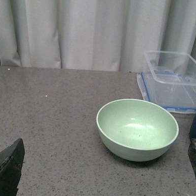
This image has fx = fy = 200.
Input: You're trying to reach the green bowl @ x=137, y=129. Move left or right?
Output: Right
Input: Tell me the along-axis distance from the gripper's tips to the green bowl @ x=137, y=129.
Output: 23.5 centimeters
